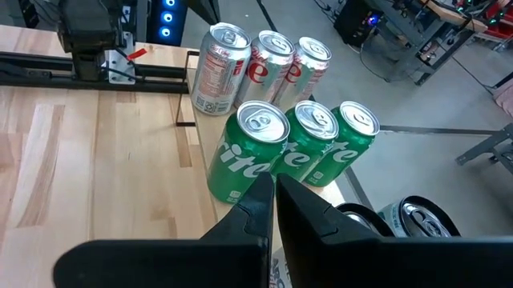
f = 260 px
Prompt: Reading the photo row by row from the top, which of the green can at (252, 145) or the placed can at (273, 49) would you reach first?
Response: The placed can

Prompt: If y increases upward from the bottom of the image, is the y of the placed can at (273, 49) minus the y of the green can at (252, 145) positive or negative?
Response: Positive

